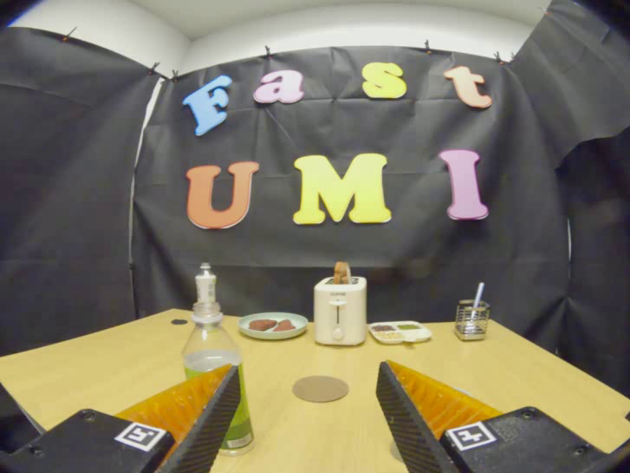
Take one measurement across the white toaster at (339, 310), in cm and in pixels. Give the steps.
True size ~ 11.9 cm
Edges: (315, 310), (365, 310)
Apparent size = 365 - 315 = 50 px
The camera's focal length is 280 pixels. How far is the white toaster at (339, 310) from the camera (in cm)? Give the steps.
Depth = focal length * true size / apparent size = 280 * 11.9 / 50 = 66.6 cm
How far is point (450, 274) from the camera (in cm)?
87.7
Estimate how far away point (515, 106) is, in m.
0.786
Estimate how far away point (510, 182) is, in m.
0.832
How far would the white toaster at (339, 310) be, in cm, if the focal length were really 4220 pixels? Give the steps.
Depth = focal length * true size / apparent size = 4220 * 11.9 / 50 = 1004.4 cm
